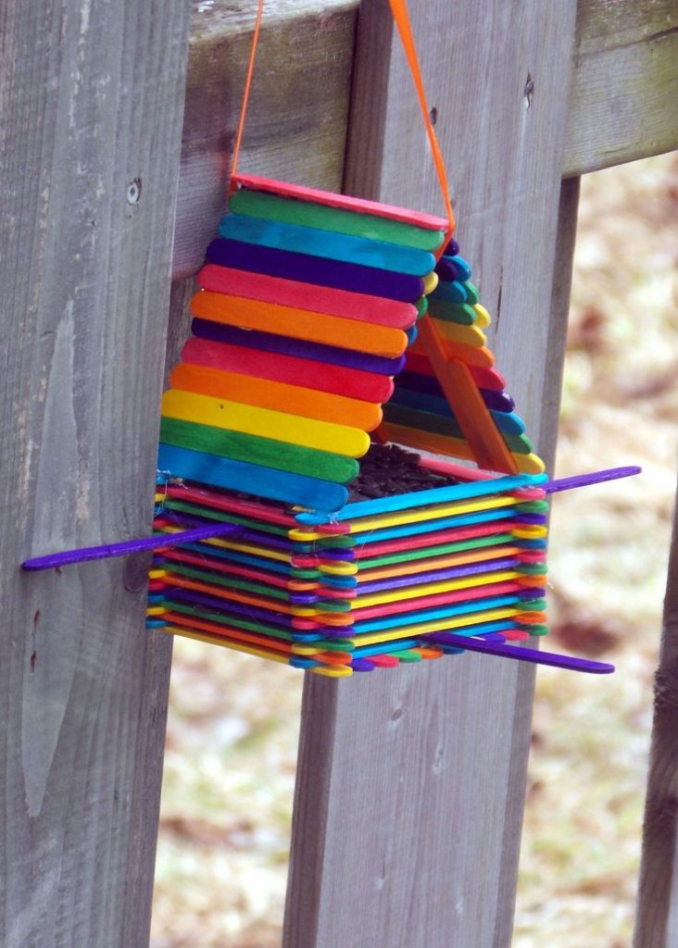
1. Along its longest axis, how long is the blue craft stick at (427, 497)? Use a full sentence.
The overall length of the blue craft stick at (427, 497) works out to 10.6 centimetres.
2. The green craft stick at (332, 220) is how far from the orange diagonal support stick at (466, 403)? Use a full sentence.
Measured point to point, the orange diagonal support stick at (466, 403) and the green craft stick at (332, 220) are 11.0 centimetres apart.
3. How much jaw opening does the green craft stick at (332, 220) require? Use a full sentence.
The green craft stick at (332, 220) is approximately 0.9 centimetres in width.
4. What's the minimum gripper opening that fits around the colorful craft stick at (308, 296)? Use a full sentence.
The real-world width of the colorful craft stick at (308, 296) is close to 1.0 centimetres.
